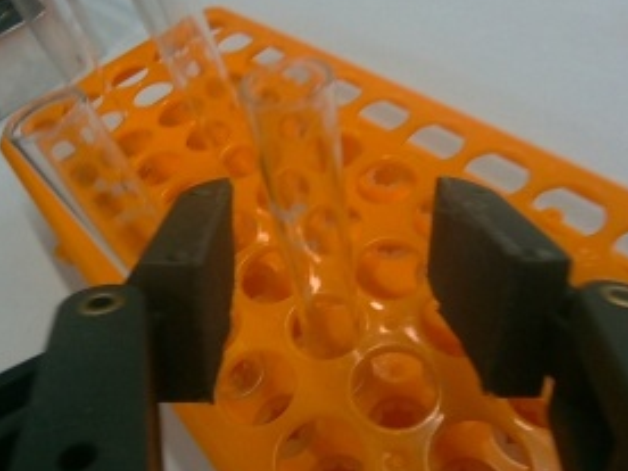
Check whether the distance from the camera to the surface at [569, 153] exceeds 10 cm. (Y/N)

Y

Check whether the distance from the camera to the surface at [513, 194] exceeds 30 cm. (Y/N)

N

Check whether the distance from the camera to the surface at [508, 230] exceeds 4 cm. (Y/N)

Y

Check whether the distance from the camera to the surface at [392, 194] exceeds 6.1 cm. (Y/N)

Y

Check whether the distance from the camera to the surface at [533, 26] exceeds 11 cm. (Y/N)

Y

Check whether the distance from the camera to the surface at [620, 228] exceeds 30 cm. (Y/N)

N

